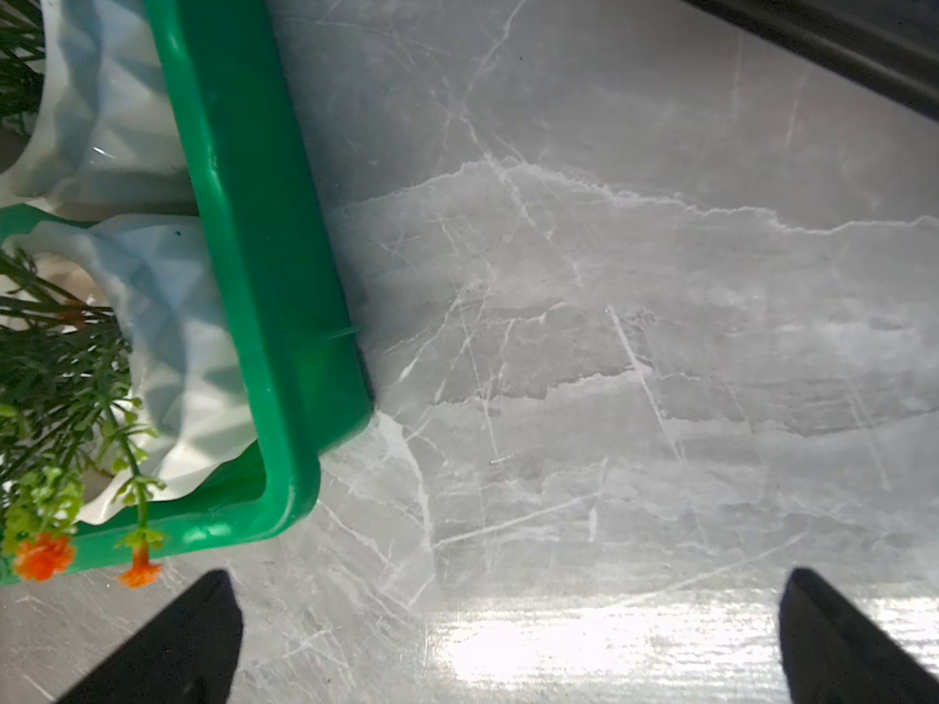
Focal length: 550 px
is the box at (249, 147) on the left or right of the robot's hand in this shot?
left
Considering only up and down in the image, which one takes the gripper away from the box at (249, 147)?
down
